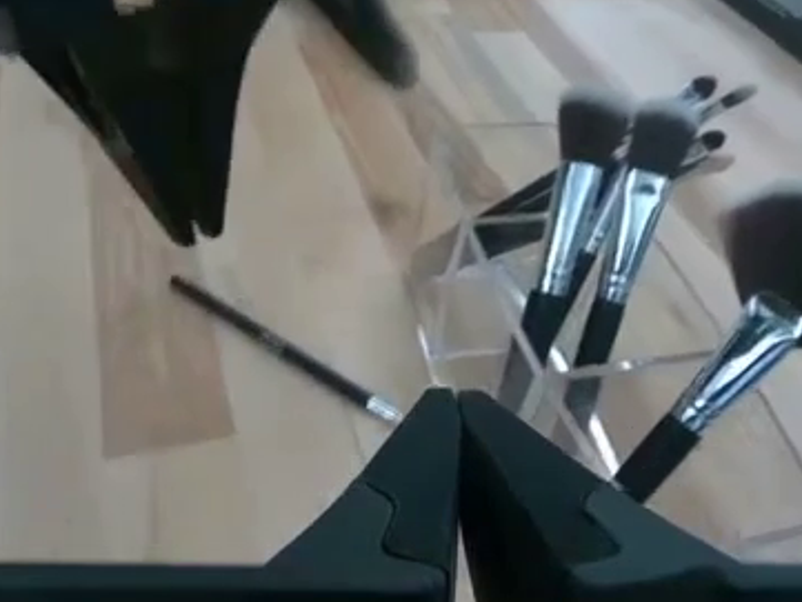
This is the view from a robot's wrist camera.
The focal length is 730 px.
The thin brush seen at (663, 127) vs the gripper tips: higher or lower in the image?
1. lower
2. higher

2.

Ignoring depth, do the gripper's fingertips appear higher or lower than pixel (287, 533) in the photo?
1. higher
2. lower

1.

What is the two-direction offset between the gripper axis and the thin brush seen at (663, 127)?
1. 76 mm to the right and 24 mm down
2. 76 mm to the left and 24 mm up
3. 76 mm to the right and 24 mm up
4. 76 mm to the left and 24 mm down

3.

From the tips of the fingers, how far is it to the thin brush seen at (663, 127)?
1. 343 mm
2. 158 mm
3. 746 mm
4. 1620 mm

2.

